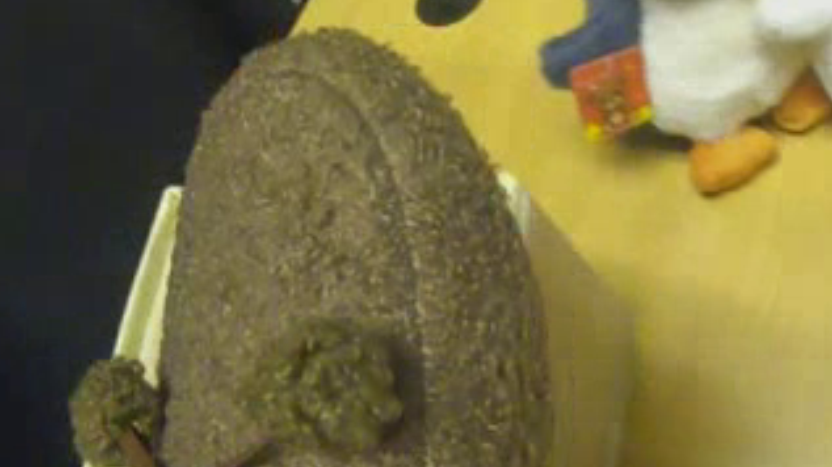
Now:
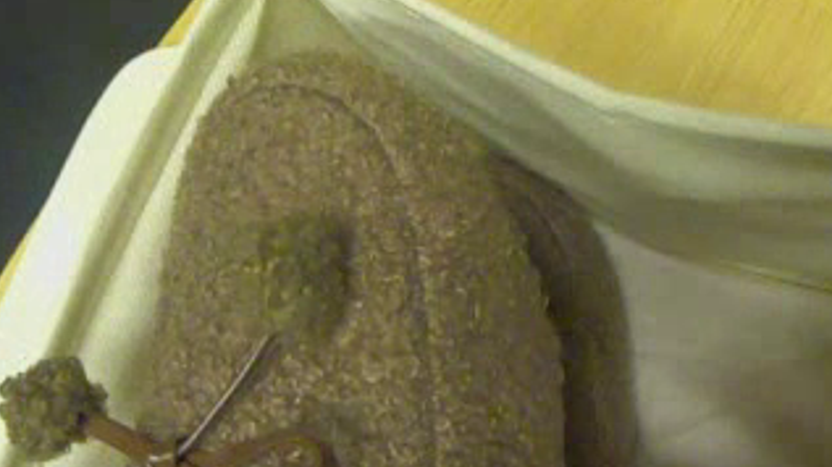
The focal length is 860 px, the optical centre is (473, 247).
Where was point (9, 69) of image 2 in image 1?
[75, 339]
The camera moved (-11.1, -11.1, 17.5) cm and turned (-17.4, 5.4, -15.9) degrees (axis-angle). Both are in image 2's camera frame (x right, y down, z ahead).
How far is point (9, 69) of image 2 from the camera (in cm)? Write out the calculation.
Same point in image 1: (75, 339)
Lens distortion: too large to triangulate
Depth ~ 73.3 cm
